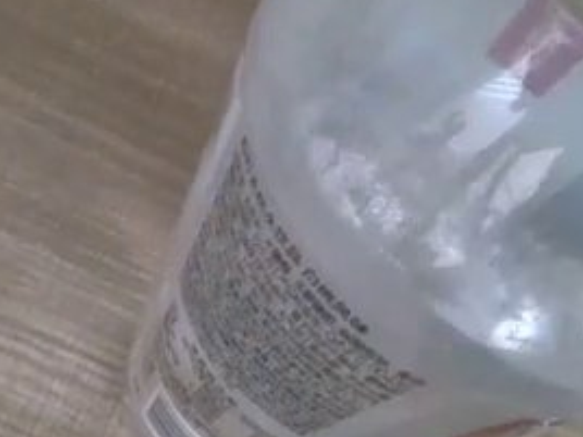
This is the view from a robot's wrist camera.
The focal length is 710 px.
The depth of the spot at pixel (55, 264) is 21 cm.
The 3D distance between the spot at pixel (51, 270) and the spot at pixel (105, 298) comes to 2 cm.
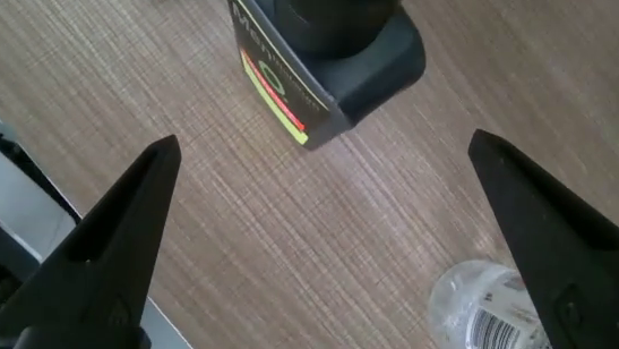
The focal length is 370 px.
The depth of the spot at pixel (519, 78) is 23 cm.
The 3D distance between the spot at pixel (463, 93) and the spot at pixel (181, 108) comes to 16 cm.
